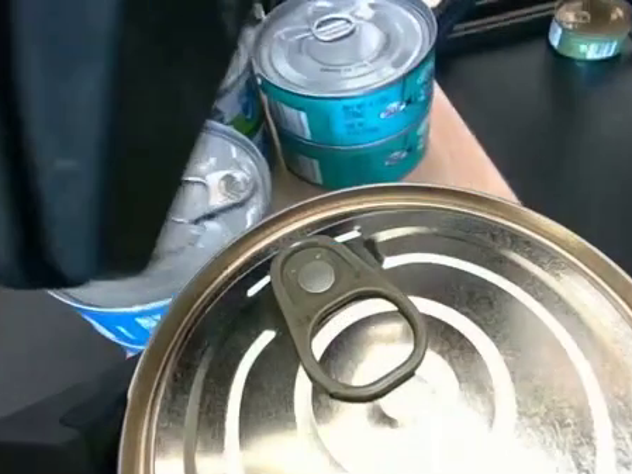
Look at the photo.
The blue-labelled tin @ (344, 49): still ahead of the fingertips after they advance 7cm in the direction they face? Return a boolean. true
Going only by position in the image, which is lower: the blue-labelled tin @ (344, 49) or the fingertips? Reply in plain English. In the image, the fingertips appear lower than the blue-labelled tin @ (344, 49).
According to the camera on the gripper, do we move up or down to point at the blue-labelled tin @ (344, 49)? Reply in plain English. Move the hand up.
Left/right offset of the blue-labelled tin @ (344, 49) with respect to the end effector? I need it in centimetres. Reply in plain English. I'd say 1.6cm to the left.
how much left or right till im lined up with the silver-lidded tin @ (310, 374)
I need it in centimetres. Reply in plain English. 1.8cm to the left or so.
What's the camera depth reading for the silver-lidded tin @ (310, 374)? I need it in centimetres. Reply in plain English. I'd say 7.8cm.
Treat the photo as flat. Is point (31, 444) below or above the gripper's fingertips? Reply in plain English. Point (31, 444) appears below the gripper's fingertips in the photo.
